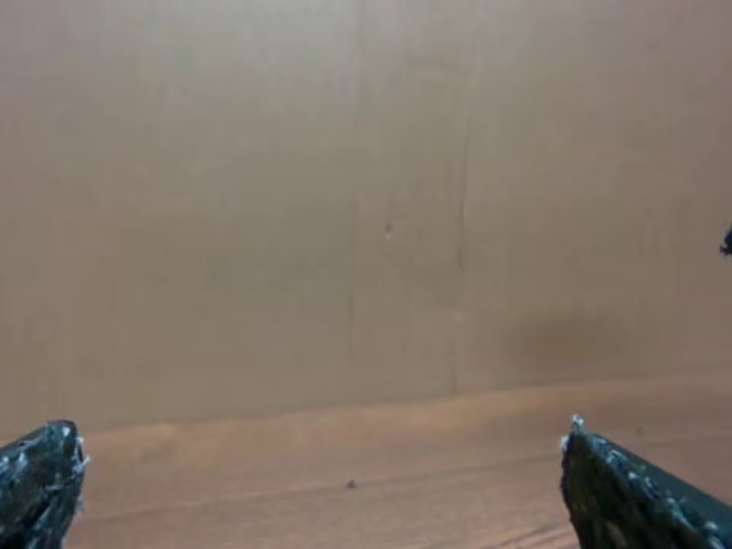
Measured from the camera, point 651,304 is 29.5 inches away.
Between point 121,253 and point 687,316, the one more in the foreground is point 121,253.
When point 99,171 and point 447,218 are compared by camera distance, the farther is point 447,218.
The distance from the camera to point 57,278 comes out to 21.2 inches.
The z-distance from the camera to point 331,48 is 22.4 inches.
The real-world distance between point 121,253 and point 687,316 is approximately 31.4 inches.
